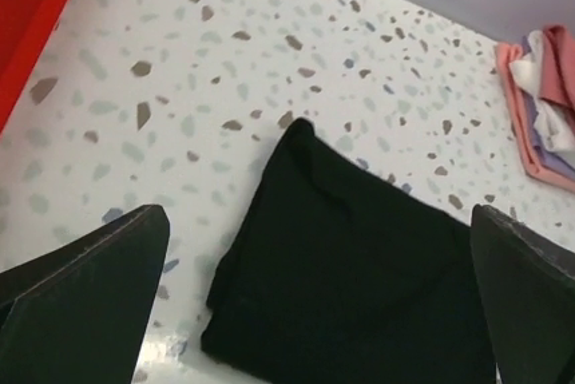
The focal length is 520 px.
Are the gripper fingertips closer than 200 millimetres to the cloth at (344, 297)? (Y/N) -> N
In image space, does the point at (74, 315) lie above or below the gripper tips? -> below
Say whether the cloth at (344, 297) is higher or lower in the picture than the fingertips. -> lower
